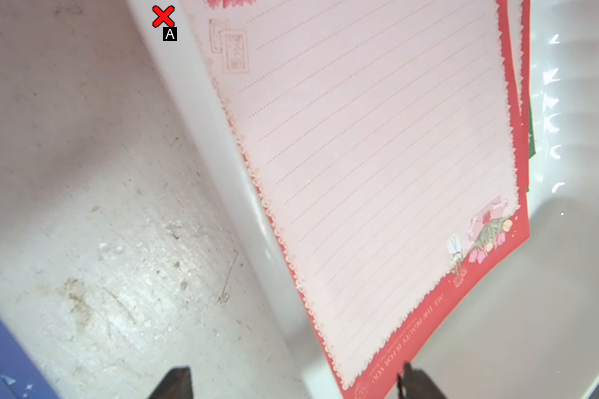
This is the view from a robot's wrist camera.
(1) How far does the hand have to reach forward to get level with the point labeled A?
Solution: Around 0.009 m
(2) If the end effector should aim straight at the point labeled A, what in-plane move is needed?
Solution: Left by 0.022 m; up by 0.078 m
